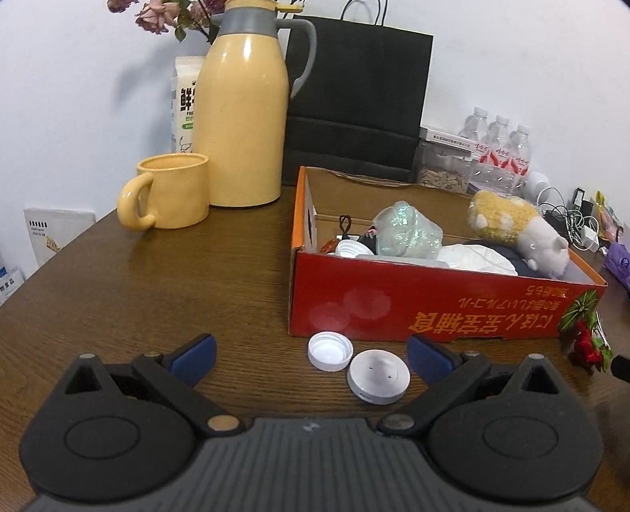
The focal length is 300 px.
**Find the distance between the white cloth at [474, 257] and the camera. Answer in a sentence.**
In camera coordinates, the white cloth at [474, 257] has a depth of 26.7 centimeters.

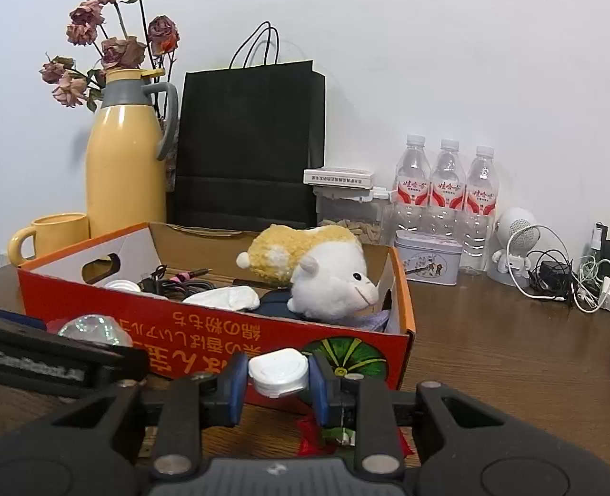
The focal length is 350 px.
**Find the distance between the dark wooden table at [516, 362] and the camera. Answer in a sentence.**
In camera coordinates, the dark wooden table at [516, 362] has a depth of 29.2 centimeters.

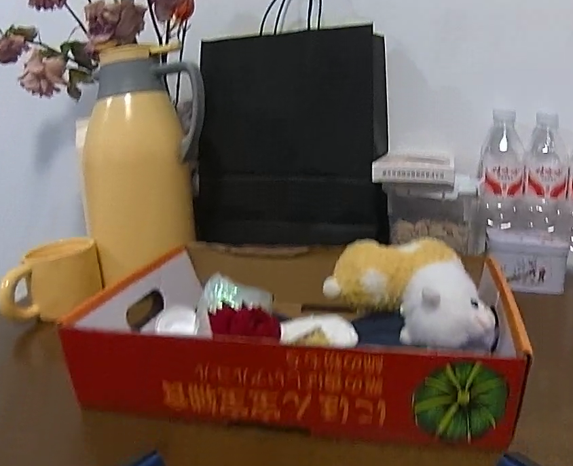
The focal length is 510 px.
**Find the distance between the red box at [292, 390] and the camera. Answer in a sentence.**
In camera coordinates, the red box at [292, 390] has a depth of 30.2 centimeters.

